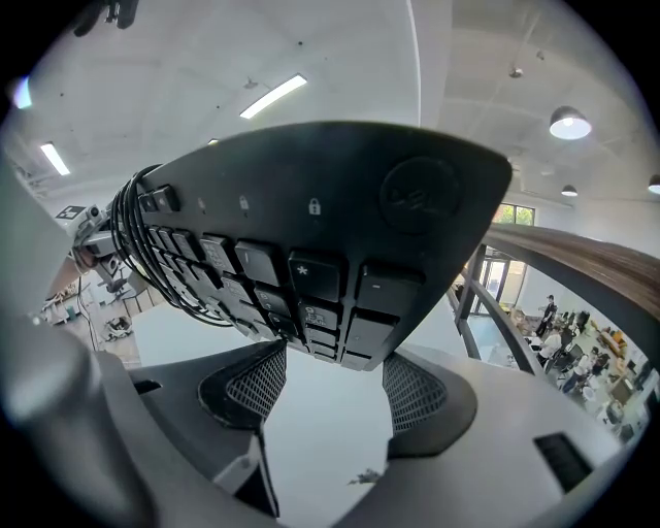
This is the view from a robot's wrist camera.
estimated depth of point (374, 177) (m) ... 0.033
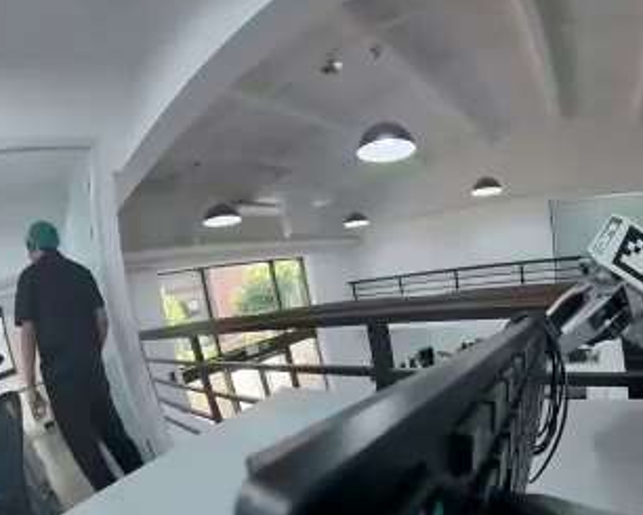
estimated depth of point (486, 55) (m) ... 3.478
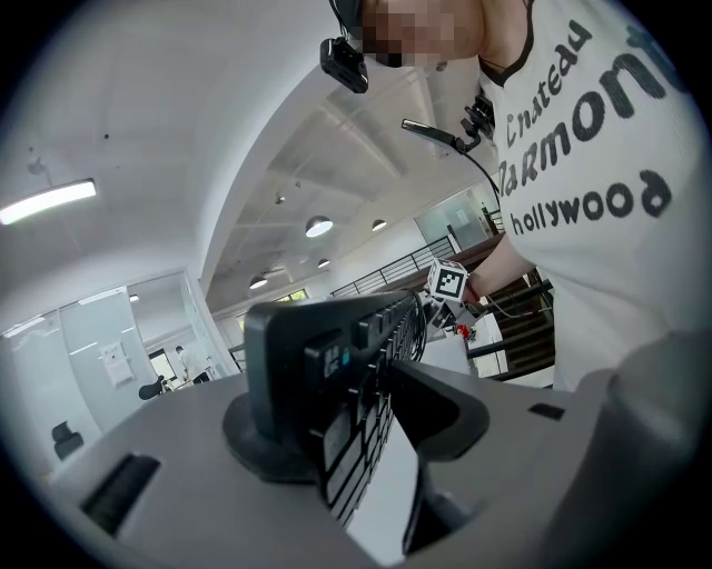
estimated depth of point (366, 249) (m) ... 7.177
